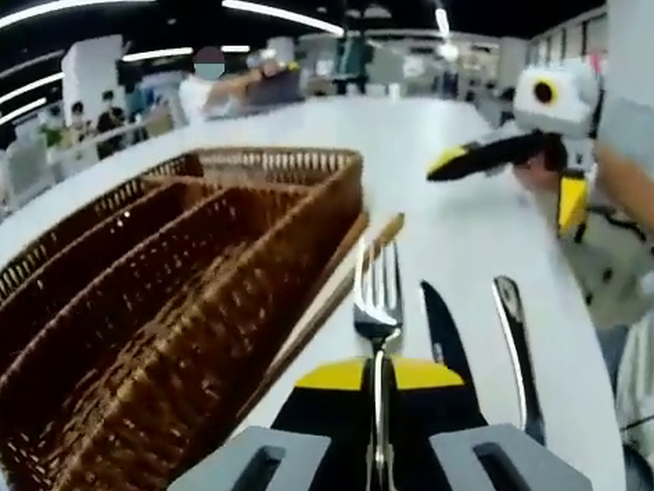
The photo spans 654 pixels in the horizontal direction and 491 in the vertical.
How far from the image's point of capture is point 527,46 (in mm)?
3419

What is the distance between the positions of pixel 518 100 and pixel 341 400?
0.982ft

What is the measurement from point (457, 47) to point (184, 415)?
5571 millimetres

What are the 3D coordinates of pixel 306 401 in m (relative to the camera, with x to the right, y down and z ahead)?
(-0.007, 0.046, 0.079)

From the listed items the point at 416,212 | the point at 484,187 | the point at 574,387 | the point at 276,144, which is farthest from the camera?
the point at 276,144

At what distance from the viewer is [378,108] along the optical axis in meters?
0.990

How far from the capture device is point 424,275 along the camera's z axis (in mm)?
191

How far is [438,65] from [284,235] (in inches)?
211.22

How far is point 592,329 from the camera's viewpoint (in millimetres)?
123

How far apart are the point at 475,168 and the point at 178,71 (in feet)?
15.298

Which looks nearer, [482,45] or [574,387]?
[574,387]

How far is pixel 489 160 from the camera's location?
0.241m

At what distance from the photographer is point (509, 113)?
217.8 cm

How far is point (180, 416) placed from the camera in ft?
0.306

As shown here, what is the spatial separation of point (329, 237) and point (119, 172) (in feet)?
1.973

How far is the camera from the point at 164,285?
0.575ft

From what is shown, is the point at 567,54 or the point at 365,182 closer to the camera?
the point at 365,182

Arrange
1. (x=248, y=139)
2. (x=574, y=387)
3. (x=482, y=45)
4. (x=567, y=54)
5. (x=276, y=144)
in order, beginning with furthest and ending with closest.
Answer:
(x=482, y=45)
(x=567, y=54)
(x=248, y=139)
(x=276, y=144)
(x=574, y=387)

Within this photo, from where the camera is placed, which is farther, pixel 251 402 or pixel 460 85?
pixel 460 85

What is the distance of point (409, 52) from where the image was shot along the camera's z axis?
13.529 ft

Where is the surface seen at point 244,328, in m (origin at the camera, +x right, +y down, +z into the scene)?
(-0.040, 0.039, 0.132)

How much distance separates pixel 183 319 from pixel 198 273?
10.7 centimetres

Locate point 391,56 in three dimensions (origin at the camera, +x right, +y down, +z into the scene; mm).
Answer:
(1021, -3277, 4238)
